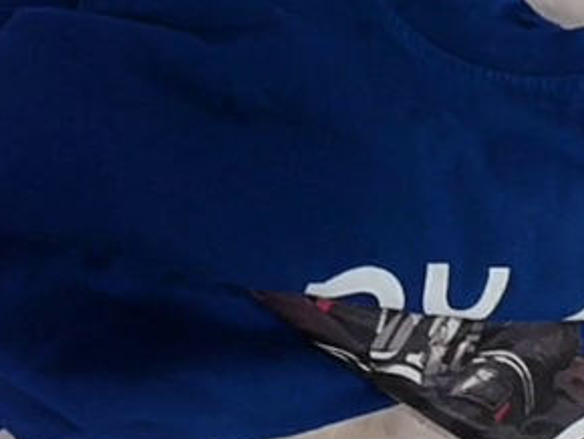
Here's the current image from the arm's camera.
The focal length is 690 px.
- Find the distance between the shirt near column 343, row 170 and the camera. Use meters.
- About 0.182 meters
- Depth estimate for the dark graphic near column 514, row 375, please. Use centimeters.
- About 22.4 centimeters
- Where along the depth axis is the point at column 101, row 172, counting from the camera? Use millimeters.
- About 162 millimeters
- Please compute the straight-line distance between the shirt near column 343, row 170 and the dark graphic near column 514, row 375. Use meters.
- About 0.099 meters
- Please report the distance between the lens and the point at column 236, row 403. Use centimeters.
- About 19.5 centimeters
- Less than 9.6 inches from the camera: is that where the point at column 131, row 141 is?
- Yes
